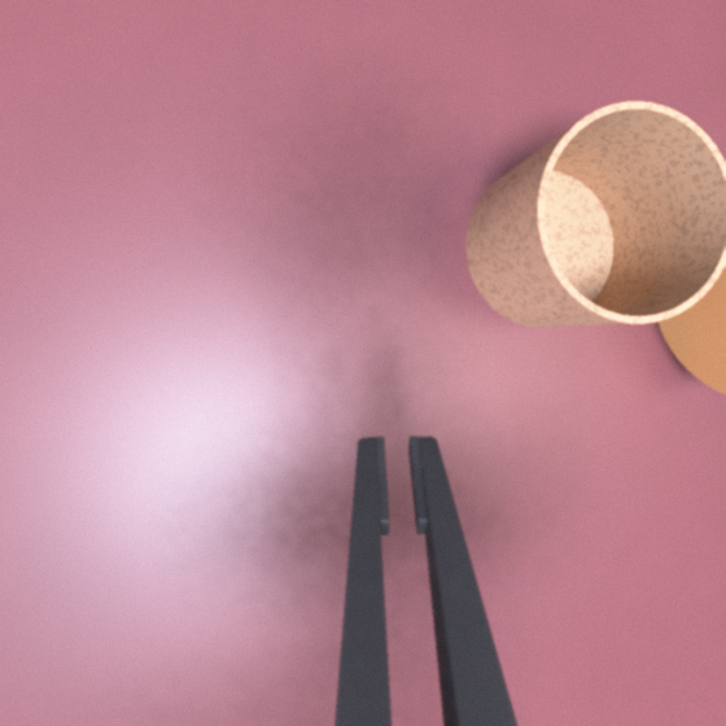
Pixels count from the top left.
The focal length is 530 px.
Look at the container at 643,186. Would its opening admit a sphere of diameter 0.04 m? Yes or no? Yes
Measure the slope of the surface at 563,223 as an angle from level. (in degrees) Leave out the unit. 0
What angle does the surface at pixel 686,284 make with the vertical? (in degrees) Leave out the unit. 0
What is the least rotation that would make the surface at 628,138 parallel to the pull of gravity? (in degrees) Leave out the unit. 0
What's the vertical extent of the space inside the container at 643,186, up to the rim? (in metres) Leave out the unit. 0.07
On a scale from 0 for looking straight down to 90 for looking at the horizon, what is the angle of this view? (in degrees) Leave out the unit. 10
